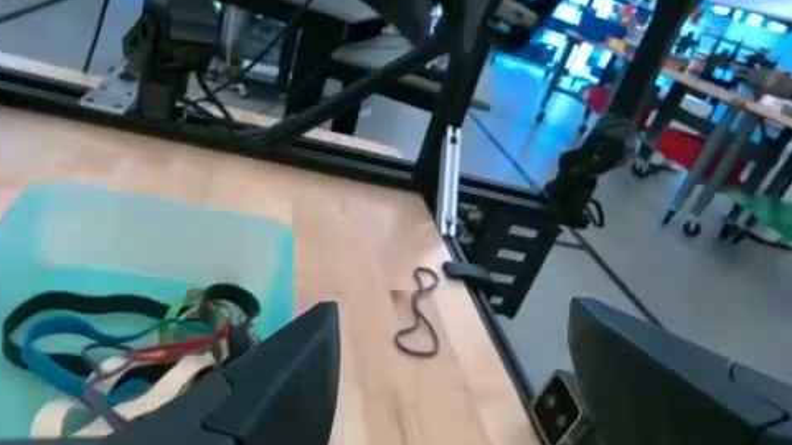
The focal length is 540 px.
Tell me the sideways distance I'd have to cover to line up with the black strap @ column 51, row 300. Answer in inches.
left 9.7 inches
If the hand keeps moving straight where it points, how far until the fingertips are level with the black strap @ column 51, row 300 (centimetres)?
approximately 22.0 centimetres
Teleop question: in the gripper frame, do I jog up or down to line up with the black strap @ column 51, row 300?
down
